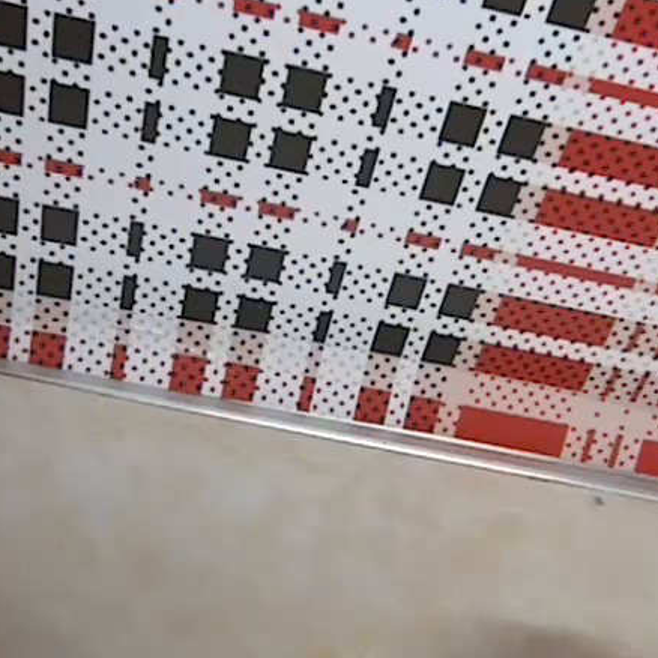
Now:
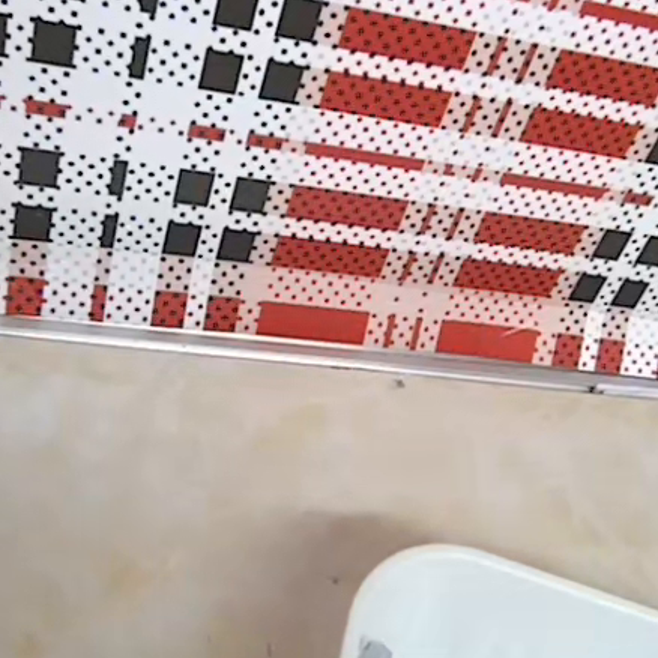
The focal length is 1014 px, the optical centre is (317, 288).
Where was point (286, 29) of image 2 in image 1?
[508, 147]
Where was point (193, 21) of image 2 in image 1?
[419, 136]
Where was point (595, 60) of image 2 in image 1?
out of view
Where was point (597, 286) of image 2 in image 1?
out of view
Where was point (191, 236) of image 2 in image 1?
[399, 337]
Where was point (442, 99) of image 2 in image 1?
out of view
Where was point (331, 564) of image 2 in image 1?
out of view
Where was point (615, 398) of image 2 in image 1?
out of view
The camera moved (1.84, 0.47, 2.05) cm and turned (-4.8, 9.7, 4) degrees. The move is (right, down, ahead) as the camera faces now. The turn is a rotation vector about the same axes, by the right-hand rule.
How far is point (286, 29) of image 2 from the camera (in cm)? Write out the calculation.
Match in image 1: (508, 147)
Lens distortion: small, but non-square pixels can throw off triangulation
Estimated depth ~ 48.7 cm
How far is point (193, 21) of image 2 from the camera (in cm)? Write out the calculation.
Match in image 1: (419, 136)
Lens distortion: small, but non-square pixels can throw off triangulation
Estimated depth ~ 47.9 cm
